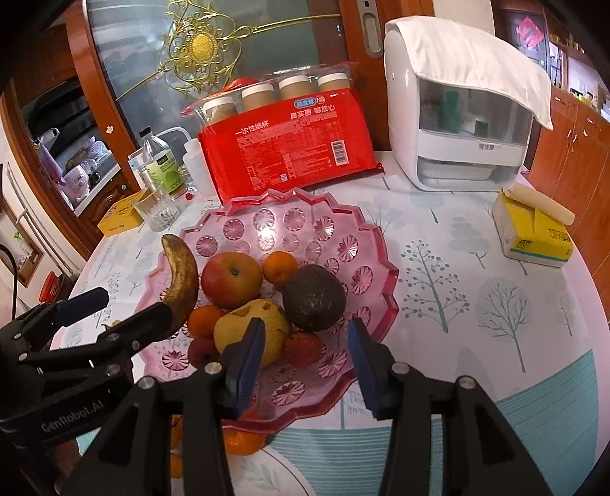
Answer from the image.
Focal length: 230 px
<question>teleop here, will the red fruit located at column 304, row 347 fit between the pads at 1.8 centimeters open? Return a boolean.</question>
<answer>False</answer>
<question>Determine the distance from the fruit bowl located at column 325, row 233 to the white appliance located at column 464, row 97. Tell me briefly.</question>
<answer>Approximately 29 centimeters.</answer>
<question>Find the distance between the white appliance located at column 464, row 97 and the camera. Tell me briefly.</question>
<answer>The camera is 21 centimeters from the white appliance located at column 464, row 97.</answer>
